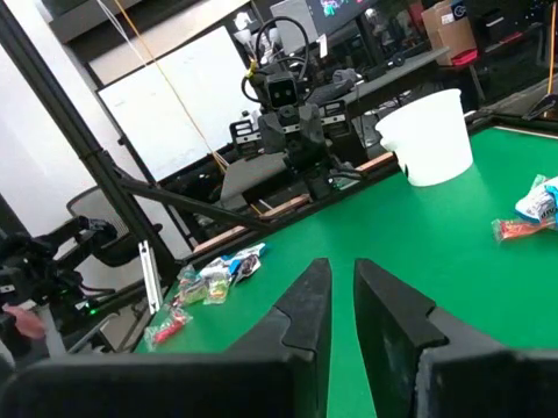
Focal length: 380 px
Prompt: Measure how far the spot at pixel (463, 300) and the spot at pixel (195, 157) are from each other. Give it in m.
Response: About 3.38 m.

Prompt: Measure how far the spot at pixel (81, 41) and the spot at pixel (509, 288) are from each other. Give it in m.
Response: About 4.20 m.

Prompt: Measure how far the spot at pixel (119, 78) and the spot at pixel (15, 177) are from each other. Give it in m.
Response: About 1.15 m.

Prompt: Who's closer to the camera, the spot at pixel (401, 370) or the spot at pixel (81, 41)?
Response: The spot at pixel (401, 370).

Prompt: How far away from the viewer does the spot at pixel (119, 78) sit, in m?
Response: About 3.41 m.

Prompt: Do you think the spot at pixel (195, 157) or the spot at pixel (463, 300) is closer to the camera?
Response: The spot at pixel (463, 300).

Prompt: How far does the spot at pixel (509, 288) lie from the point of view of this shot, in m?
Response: About 0.32 m.

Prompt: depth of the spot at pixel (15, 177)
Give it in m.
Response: About 3.19 m.

